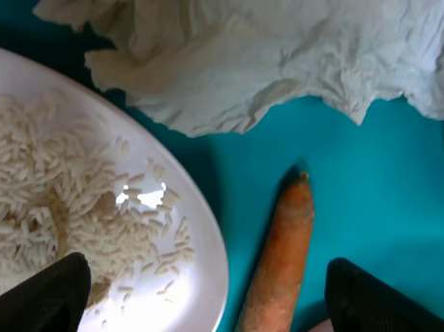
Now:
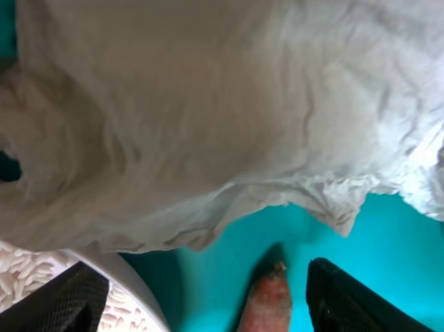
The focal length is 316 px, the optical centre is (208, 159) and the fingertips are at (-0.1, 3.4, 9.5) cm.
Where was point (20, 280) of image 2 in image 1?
[92, 182]
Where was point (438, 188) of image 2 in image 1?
[437, 91]
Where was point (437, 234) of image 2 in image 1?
[439, 139]
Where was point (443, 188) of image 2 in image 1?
[441, 90]
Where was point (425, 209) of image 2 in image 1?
[427, 112]
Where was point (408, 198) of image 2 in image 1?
[412, 99]
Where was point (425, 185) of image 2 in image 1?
[426, 91]
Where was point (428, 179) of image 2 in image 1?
[428, 84]
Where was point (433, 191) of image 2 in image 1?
[433, 95]
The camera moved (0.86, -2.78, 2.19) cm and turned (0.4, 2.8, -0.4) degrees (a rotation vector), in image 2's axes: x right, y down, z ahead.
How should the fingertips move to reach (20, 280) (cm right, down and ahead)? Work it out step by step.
Same point in image 1: (92, 182)
Lens distortion: small
Corrected for the turn = (92, 182) rotated by (-0.4, -2.8, 0.4) degrees = (74, 184)
Parallax in y = 184 - 280 = -96 px
Pixels from centre = 184 - 159 = 25 px
Depth = (focal length · move down - pixels from centre · move ahead) / parallax = (316 · (-2.78) - 25 · 2.19) / (-96) = (-878.48 - 54.75) / (-96) = -933.23 / (-96) = 9.7 cm
Right of the camera = (x - centre x) · depth / focal length = (20 - 208) · 9.7 / 316 = -5.8 cm
Down from the camera = (y - centre y) · depth / focal length = (280 - 159) · 9.7 / 316 = 3.7 cm
Offset = (right, down, depth) - fingertips = (-5.8, 3.7, 9.7) - (-0.1, 3.4, 9.5) = (-5.7, 0.3, 0.2) cm
If I closed now, would that point be between the fingertips? no
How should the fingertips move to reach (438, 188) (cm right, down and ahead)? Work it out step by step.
Same point in image 1: (437, 91)
Lens distortion: small
Corrected for the turn = (437, 91) rotated by (-0.4, -2.8, 0.4) degrees = (414, 97)
Parallax in y = 97 - 188 = -91 px
Pixels from centre = 97 - 159 = -62 px
Depth = (focal length · move down - pixels from centre · move ahead) / parallax = (316 · (-2.78) - (-62) · 2.19) / (-91) = (-878.48 - (-135.78)) / (-91) = -742.7 / (-91) = 8.2 cm
Right of the camera = (x - centre x) · depth / focal length = (438 - 208) · 8.2 / 316 = 6.0 cm
Down from the camera = (y - centre y) · depth / focal length = (188 - 159) · 8.2 / 316 = 0.8 cm
Offset = (right, down, depth) - fingertips = (6.0, 0.8, 8.2) - (-0.1, 3.4, 9.5) = (6.1, -2.6, -1.3) cm
If I closed now, would that point be between the fingertips? no
